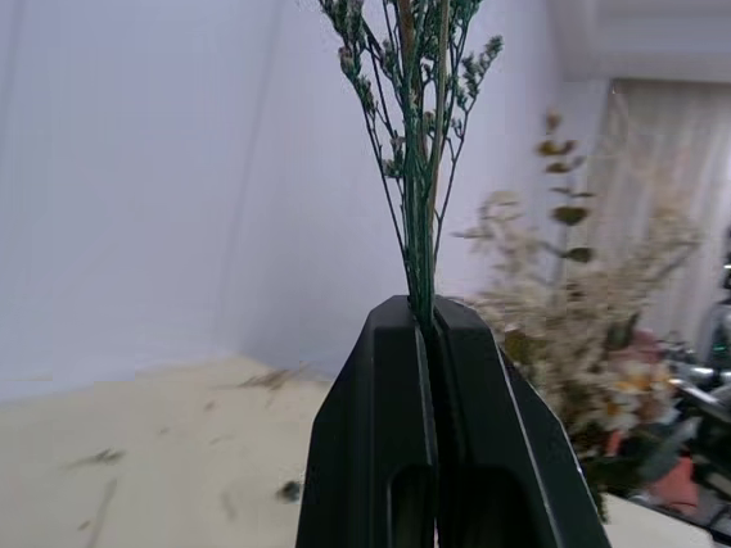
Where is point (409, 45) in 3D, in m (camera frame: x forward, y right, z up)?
(0.094, 0.008, 0.043)

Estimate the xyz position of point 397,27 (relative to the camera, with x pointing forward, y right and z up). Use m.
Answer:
(0.095, 0.006, 0.046)

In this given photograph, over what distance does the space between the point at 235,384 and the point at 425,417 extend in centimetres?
76.5

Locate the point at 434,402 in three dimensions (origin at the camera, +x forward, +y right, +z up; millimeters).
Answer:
(70, 10, -18)

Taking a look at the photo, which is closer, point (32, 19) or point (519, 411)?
point (519, 411)

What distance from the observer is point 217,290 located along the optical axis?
0.845 m

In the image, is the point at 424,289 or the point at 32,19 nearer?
the point at 424,289

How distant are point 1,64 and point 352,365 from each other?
0.621m

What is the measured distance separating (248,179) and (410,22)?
0.777 metres

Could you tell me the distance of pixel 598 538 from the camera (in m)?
0.055

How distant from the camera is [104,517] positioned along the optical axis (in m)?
0.427

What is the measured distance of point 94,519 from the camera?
1.386 ft

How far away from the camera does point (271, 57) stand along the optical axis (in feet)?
2.619

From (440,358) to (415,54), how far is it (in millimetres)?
58

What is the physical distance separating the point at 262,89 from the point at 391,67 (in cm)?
77.3

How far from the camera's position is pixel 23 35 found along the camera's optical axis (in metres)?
0.529

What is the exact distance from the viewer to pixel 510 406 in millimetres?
65

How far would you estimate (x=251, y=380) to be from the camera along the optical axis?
31.85 inches

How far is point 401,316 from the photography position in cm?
8.3

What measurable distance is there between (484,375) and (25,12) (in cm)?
64.7
